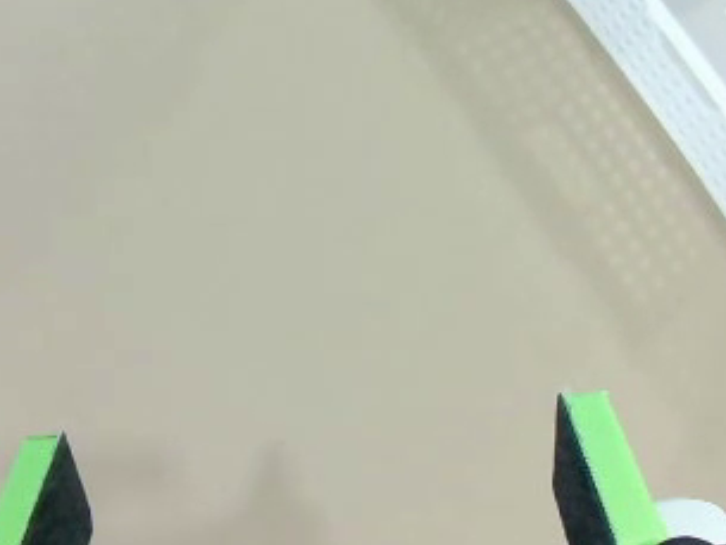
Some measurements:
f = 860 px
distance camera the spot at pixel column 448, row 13 49 cm
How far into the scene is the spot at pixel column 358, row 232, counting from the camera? 45 cm
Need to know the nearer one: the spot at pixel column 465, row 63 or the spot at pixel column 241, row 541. the spot at pixel column 241, row 541
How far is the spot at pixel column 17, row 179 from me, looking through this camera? 42 cm
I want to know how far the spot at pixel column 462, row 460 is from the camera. 43 cm
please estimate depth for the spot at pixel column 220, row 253 43 cm
